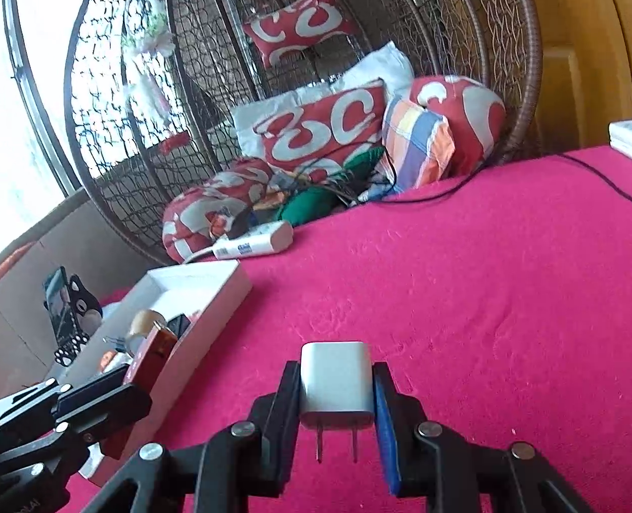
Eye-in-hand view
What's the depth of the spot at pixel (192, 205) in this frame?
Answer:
Somewhere near 59.2 cm.
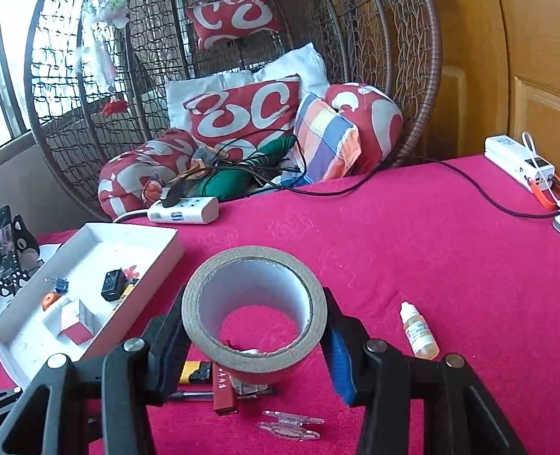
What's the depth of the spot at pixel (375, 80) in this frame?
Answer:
Somewhere near 63.9 cm.
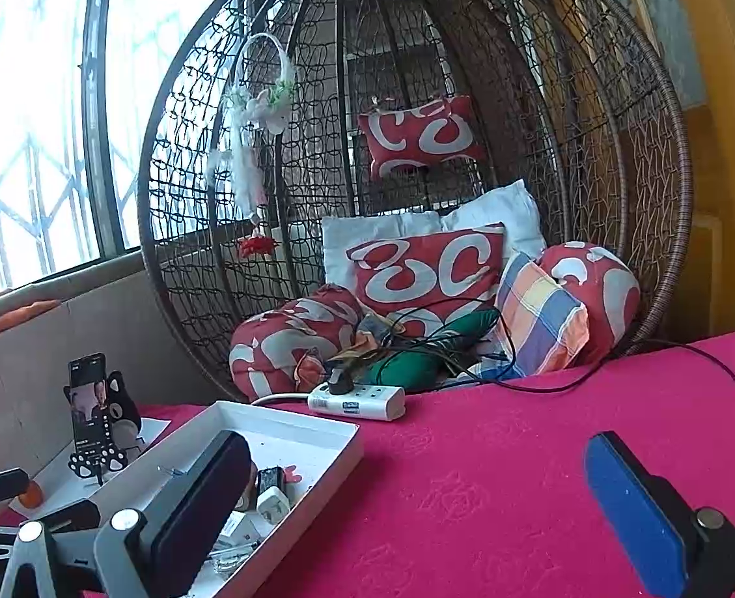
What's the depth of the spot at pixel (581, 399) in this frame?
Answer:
Somewhere near 41.5 cm.
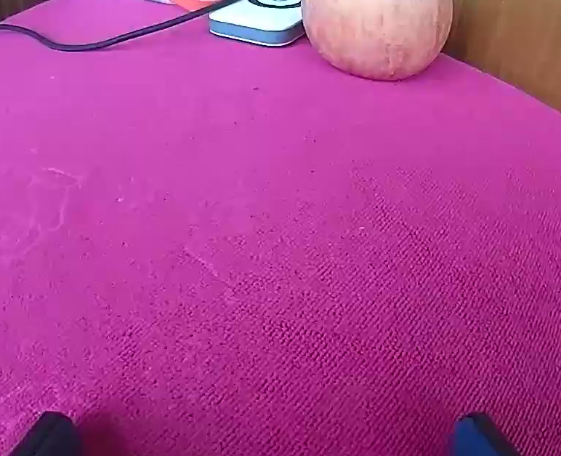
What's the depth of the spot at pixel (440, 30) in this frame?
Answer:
Somewhere near 21.0 cm.
